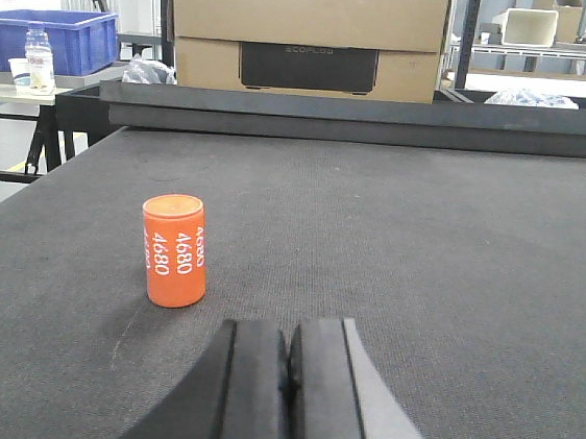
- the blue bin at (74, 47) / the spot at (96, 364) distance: 133 centimetres
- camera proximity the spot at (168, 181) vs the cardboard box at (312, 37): the spot at (168, 181)
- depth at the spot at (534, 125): 90 centimetres
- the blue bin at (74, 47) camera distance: 143 centimetres
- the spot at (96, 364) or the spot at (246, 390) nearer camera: the spot at (246, 390)
